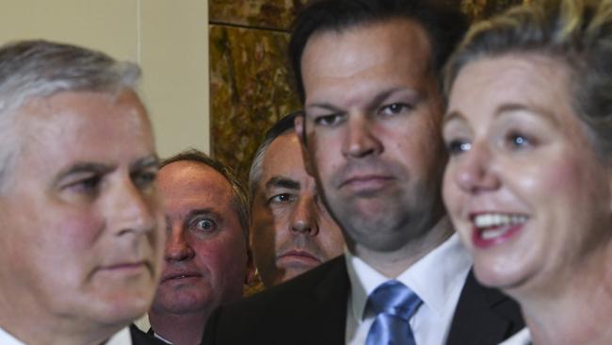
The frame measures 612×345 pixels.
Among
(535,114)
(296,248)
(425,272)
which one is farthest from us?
(296,248)

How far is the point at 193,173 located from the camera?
438cm

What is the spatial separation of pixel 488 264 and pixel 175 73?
309 cm

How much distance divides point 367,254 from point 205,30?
256 cm

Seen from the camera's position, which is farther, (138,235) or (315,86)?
(315,86)

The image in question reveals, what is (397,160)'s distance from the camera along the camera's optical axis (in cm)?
307

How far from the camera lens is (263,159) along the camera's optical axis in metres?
4.39

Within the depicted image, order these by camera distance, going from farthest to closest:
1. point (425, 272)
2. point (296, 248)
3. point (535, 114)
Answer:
point (296, 248) → point (425, 272) → point (535, 114)

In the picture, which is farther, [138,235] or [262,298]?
[262,298]

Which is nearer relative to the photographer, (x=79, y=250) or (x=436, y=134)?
(x=79, y=250)

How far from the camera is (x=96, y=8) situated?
5.38 m

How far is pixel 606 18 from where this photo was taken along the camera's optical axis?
8.57ft

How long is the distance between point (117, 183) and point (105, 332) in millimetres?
271

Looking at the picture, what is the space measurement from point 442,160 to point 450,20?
344 mm

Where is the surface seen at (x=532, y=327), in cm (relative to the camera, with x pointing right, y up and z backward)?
(39, -27, -264)

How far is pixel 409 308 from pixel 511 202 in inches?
23.3

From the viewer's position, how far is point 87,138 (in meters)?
2.64

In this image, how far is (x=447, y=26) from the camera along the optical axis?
129 inches

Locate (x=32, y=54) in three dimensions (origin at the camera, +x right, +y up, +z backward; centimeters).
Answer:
(-49, 21, -271)

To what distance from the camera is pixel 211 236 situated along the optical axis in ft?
13.8

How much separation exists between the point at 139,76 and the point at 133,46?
106 inches

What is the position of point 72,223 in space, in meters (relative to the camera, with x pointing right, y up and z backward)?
(-0.40, -0.09, -2.62)

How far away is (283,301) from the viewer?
10.8 feet
